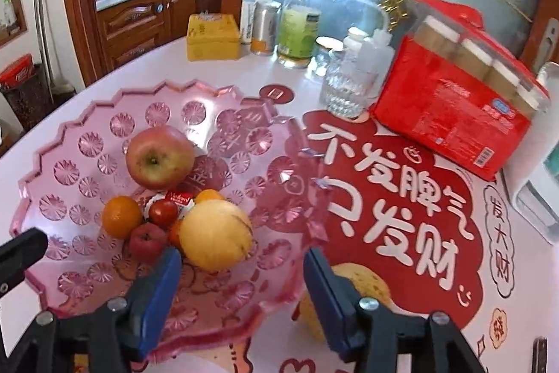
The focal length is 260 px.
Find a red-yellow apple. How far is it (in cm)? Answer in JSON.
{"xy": [160, 158], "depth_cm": 22.5}
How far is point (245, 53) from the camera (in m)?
0.489
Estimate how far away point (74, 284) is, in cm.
15.2
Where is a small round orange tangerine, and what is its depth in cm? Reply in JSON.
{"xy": [121, 216], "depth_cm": 20.5}
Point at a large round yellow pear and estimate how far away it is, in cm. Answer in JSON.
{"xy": [216, 235], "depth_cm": 17.9}
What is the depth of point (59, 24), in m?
0.817
